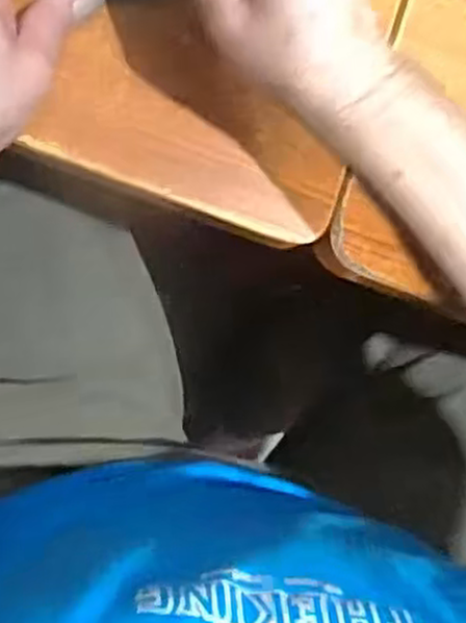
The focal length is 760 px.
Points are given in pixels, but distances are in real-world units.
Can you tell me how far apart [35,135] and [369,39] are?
157 millimetres

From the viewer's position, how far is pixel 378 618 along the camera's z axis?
0.867ft

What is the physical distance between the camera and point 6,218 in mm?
466

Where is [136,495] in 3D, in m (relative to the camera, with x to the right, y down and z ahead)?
(-0.048, 0.088, 0.382)

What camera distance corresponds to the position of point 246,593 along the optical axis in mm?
267

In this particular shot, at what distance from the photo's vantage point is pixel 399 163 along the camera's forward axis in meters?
0.301

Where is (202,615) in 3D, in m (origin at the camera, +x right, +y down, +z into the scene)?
(-0.011, 0.094, 0.253)

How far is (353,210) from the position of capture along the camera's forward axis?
0.381 meters

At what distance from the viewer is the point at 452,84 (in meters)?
0.393

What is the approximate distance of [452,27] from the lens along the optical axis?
391 millimetres

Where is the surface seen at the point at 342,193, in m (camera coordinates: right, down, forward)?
(0.053, -0.059, 0.379)

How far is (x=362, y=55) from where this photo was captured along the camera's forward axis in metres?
0.294

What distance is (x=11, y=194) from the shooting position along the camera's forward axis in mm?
468
